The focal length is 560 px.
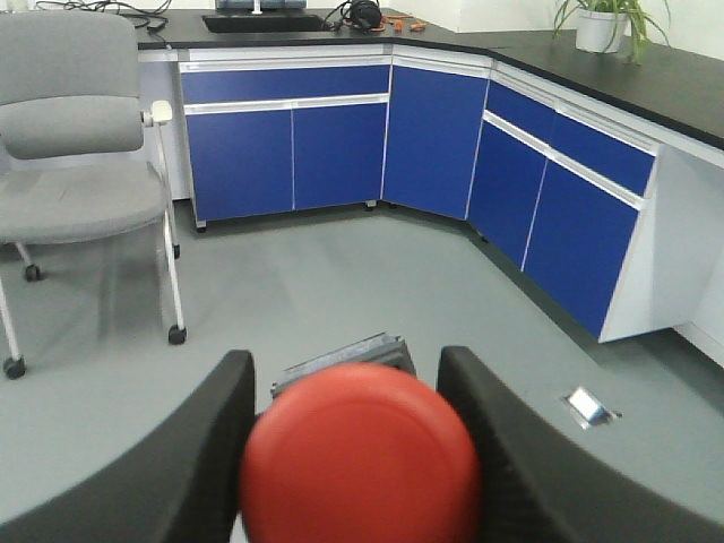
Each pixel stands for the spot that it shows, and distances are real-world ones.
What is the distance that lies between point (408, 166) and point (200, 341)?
3.636 feet

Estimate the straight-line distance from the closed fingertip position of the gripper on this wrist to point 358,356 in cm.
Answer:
14.4

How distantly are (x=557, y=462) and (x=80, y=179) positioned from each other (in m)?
1.79

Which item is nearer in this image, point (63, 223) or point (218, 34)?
point (63, 223)

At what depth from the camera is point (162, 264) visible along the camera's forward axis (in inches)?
79.89

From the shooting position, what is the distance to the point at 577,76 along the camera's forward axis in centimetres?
161.5

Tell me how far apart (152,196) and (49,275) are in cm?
68.2

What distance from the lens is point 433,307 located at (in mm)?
1858

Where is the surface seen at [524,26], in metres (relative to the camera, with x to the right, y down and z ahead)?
(0.708, -0.893, 2.284)

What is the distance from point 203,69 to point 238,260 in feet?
2.24

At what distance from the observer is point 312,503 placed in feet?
0.23

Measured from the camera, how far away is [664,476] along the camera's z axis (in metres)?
1.31

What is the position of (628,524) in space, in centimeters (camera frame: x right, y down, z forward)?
(2.9, 2.9, 5.8)

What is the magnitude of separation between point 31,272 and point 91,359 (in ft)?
1.79

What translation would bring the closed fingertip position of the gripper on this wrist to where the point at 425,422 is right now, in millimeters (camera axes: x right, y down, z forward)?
(10, -6, -44)

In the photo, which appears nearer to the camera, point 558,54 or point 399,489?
point 399,489

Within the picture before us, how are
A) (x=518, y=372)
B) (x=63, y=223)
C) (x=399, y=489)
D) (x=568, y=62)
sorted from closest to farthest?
1. (x=399, y=489)
2. (x=63, y=223)
3. (x=518, y=372)
4. (x=568, y=62)

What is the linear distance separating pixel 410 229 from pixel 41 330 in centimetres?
137.7

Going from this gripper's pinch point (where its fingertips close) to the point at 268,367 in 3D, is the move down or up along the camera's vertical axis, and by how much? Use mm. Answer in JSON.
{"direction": "down", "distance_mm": 311}

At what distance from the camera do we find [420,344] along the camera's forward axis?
66.60 inches

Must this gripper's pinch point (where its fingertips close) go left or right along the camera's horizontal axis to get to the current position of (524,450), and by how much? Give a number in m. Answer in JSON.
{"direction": "right", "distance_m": 0.022}

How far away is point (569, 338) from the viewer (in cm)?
174.3

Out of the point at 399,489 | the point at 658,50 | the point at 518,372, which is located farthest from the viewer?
the point at 658,50

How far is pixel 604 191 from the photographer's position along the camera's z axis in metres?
1.53

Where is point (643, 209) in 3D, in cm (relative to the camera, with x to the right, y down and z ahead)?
(73.5, -9.3, 141.3)

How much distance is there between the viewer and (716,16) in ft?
6.17

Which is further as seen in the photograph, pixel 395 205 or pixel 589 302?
pixel 395 205
